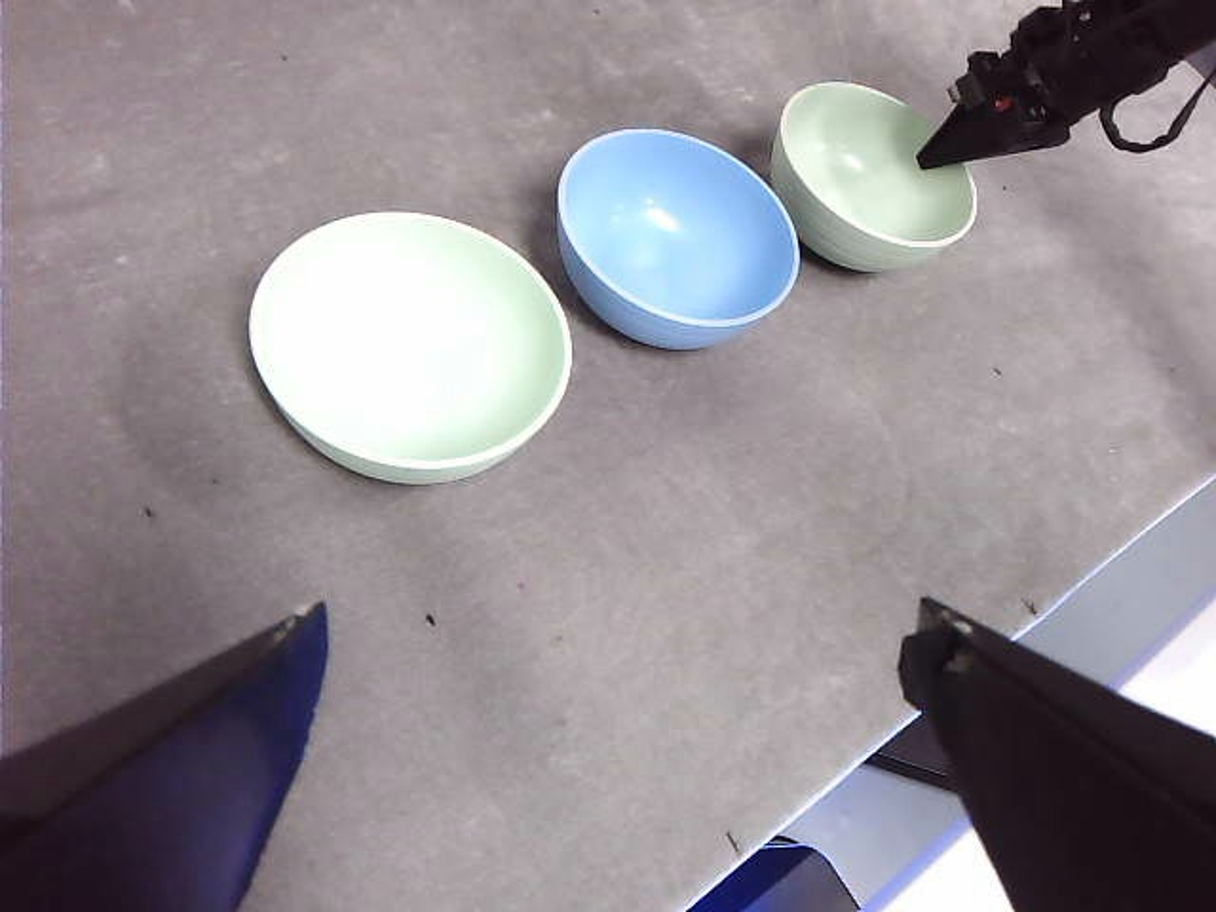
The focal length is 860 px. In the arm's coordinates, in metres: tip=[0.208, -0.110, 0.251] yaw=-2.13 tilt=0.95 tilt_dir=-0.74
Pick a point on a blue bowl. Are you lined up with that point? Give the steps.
Blue bowl: at (677, 242)
Where the gripper would land if lowered straight down: (466, 861)
Gap right in the picture ≈ 0.090 m
Gap up in the picture ≈ 0.337 m
Picture right, in the arm's axes = (cos(yaw), sin(yaw)) = (cos(-2.13), sin(-2.13)) = (-0.531, -0.848)
Picture up, in the arm's axes = (-sin(yaw), cos(yaw)) = (0.848, -0.531)
Move = gap right × picture right + gap up × picture up = 0.090 × (-0.531, -0.848) + 0.337 × (0.848, -0.531) = (0.238, -0.255) m
New position = tip + move = (0.208, -0.110) + (0.238, -0.255) = (0.446, -0.365) m
Distance to move = √(0.238² + (-0.255)²) = 0.349 m
Lined up (within 0.02 m)? 0.349 ≥ 0.02, so no
